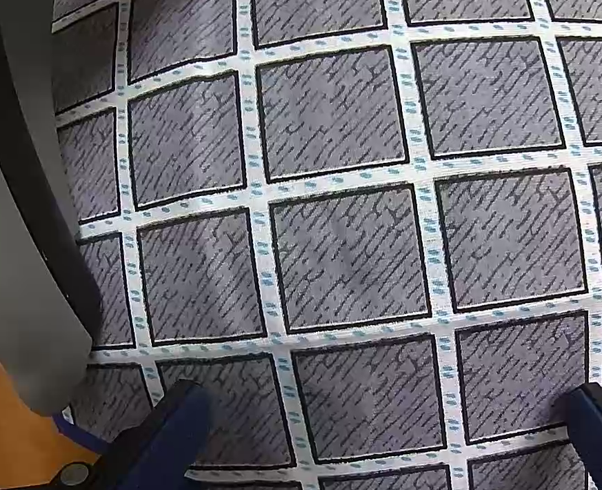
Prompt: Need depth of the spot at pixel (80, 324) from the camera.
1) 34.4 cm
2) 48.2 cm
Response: 1

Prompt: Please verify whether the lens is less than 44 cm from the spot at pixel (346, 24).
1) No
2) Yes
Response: 2

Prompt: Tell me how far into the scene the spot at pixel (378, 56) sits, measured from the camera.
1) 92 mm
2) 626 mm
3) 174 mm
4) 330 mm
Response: 4

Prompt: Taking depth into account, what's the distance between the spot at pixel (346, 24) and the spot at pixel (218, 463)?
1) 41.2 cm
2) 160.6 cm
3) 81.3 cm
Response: 1

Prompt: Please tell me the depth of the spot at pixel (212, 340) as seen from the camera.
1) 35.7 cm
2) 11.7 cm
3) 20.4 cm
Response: 1

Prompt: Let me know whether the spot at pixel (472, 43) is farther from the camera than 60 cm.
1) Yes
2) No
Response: 2

